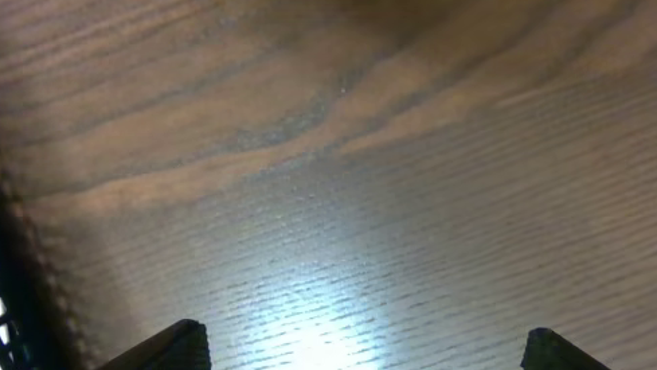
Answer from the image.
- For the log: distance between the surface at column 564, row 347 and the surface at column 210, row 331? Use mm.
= 184
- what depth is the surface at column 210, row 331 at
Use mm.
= 222
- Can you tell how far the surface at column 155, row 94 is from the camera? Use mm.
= 206
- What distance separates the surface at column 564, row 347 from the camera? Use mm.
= 76
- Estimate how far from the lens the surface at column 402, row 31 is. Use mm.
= 189
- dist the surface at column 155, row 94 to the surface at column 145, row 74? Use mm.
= 10
